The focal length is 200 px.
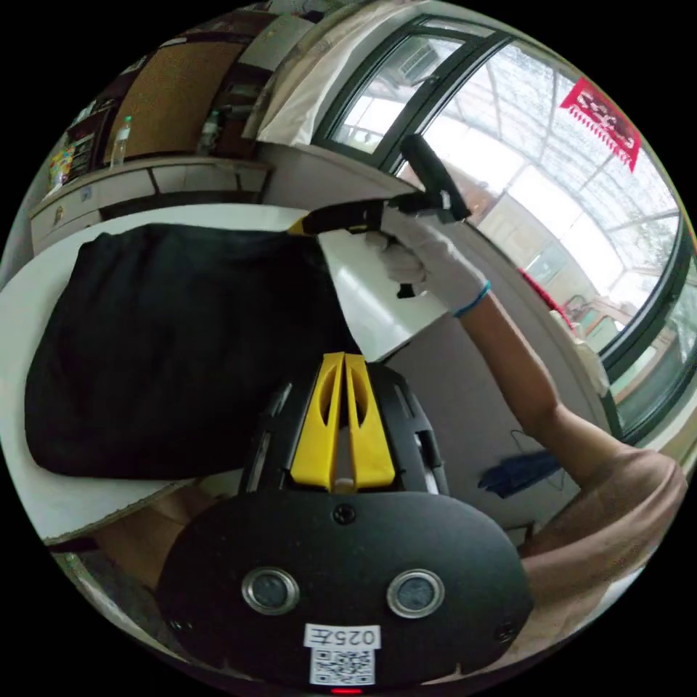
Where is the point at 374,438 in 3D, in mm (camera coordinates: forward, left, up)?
(72, -9, -31)

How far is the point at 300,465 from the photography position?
62 mm

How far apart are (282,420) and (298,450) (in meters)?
0.02

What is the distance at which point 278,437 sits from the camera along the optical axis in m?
0.07

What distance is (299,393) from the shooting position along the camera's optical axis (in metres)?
0.09

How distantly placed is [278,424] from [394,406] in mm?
49

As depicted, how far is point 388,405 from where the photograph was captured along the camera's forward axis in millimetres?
85

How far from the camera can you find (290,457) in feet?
0.21

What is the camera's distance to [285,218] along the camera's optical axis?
1.538 ft

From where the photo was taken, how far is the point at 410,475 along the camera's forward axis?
0.06m

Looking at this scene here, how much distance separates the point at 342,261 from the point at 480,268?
1.503ft

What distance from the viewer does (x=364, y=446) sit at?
0.227ft

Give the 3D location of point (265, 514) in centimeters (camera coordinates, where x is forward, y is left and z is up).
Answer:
(4.3, 2.4, -4.4)

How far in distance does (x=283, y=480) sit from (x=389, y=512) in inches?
1.39

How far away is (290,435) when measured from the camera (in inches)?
2.81

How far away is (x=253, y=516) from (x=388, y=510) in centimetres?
3.8

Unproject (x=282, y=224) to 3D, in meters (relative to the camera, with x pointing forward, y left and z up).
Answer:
(0.434, 0.173, 0.329)

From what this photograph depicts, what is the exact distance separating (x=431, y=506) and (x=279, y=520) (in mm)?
42
